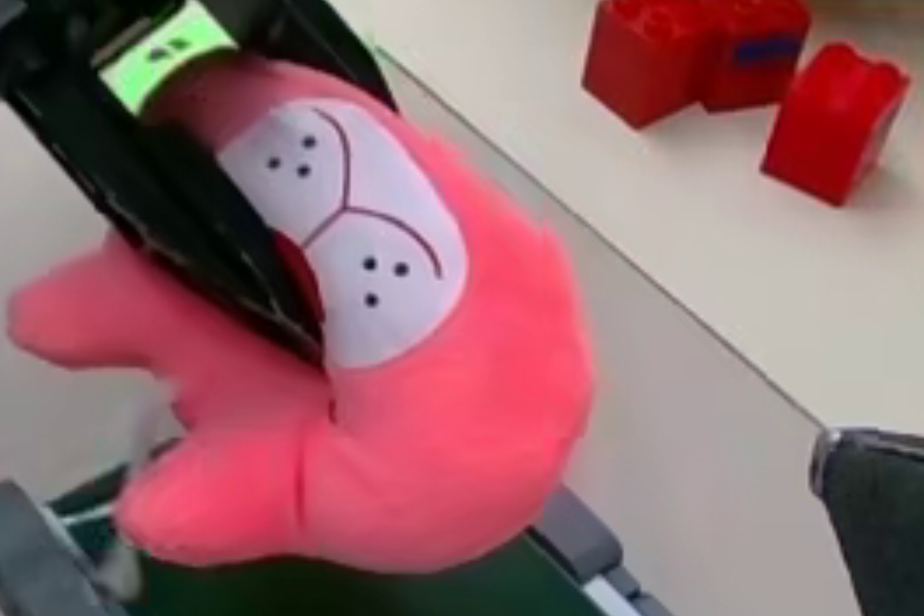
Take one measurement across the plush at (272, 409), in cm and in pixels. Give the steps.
True size ≈ 8.6 cm
Opposite edges: (168, 558), (454, 152)
Size in the image = √((454 − 168)² + (558 − 152)²) = 497 px
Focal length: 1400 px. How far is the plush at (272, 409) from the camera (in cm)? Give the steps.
Depth = focal length × true size / size in the image = 1400 × 8.6 / 497 = 24.2 cm
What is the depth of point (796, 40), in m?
0.466
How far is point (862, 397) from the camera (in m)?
0.405
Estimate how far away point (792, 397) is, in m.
0.404
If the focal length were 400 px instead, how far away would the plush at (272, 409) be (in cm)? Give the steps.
Depth = focal length × true size / size in the image = 400 × 8.6 / 497 = 6.9 cm
